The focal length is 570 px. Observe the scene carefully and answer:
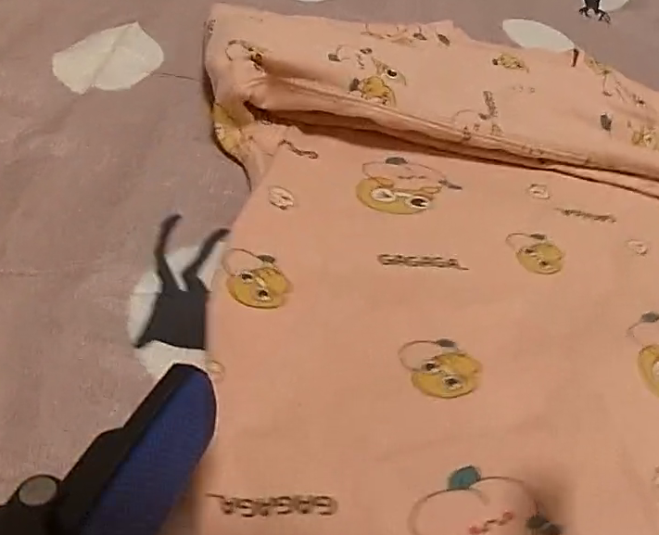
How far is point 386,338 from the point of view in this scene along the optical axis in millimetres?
186

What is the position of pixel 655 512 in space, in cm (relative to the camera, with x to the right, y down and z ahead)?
(9.8, 8.2, 14.7)

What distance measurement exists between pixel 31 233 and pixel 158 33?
169 mm

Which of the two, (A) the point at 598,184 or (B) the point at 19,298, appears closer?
(B) the point at 19,298

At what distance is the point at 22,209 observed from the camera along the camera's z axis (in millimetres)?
205

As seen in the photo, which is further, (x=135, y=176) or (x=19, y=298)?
(x=135, y=176)

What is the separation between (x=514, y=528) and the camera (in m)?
0.144

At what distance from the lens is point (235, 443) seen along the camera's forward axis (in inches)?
6.03

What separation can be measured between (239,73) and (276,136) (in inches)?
1.35

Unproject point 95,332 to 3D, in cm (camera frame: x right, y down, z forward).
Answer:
(-7.8, 2.2, 17.6)

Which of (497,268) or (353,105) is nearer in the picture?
(497,268)

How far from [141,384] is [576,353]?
0.147 meters

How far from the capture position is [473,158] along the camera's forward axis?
27.7cm

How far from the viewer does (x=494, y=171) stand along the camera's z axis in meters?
0.270

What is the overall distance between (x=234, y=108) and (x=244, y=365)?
12.9cm

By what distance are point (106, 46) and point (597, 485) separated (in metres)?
0.317

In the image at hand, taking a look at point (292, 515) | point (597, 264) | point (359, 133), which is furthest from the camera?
point (359, 133)

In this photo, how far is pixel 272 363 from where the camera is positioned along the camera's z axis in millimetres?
174

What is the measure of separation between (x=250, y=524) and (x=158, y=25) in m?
0.292

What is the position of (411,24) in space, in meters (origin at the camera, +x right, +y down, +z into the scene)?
(0.052, -0.169, 0.369)

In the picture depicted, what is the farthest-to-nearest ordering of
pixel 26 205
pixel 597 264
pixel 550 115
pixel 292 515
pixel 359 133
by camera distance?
pixel 550 115
pixel 359 133
pixel 597 264
pixel 26 205
pixel 292 515

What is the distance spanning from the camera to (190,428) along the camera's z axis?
0.105 m

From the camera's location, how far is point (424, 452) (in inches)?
6.22
